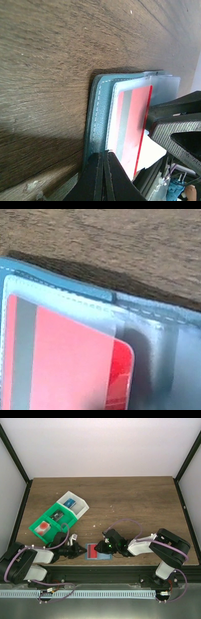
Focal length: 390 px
1. Which is nearer in depth, the point at (34, 237) or the point at (183, 249)?
point at (183, 249)
2. Now find how far the point at (14, 393) is from the point at (183, 249). Give it in m.
0.07
3. Less than 0.2 meters between the lens and the point at (128, 308)? Return a boolean.
True
4. need distance the point at (80, 297) to the point at (34, 237)
Give it in m.
0.03
5. Estimate the distance between the camera and the point at (156, 281). Give it in m.
0.09
